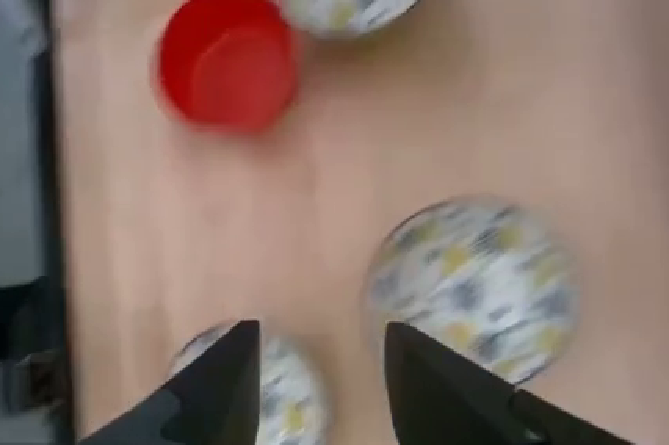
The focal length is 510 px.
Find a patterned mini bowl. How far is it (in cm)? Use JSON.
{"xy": [469, 279], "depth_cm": 36.4}
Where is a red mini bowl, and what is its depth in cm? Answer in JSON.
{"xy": [224, 60], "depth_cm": 45.5}
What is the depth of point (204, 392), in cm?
7.2
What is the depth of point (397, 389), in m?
0.101
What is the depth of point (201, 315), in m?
0.433
